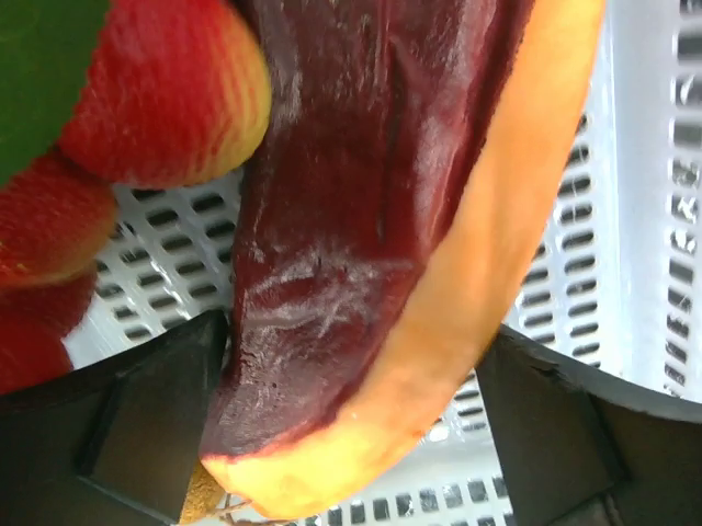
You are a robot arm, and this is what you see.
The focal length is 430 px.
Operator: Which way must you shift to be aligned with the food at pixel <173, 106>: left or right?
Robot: Left
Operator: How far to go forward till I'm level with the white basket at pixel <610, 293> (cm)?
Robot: Around 0.9 centimeters
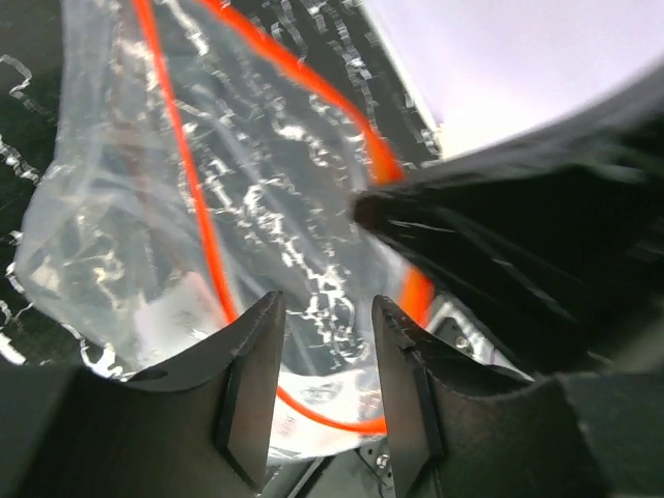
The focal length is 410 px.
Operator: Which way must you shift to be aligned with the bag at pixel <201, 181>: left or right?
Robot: Left
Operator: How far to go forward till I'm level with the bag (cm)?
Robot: Around 19.1 centimeters
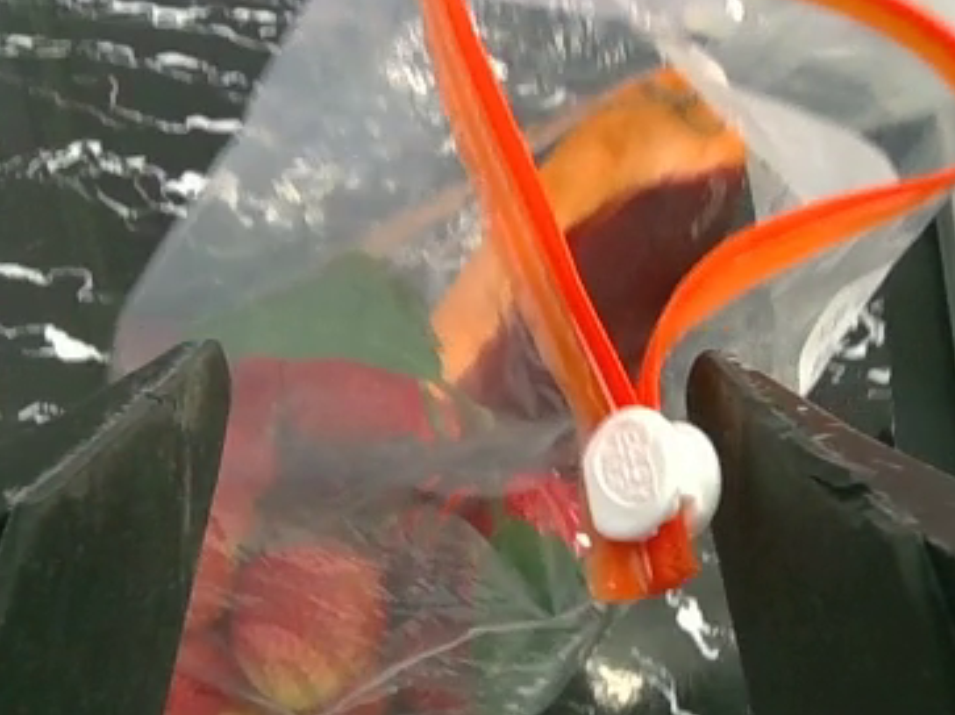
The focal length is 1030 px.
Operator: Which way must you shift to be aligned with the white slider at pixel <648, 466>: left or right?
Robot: Right
